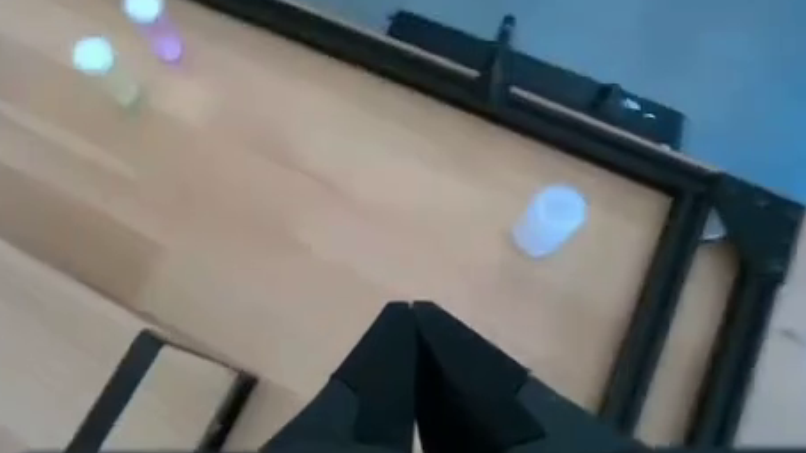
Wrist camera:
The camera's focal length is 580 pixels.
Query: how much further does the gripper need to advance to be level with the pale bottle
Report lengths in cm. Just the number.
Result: 24
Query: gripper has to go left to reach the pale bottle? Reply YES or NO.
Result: NO.
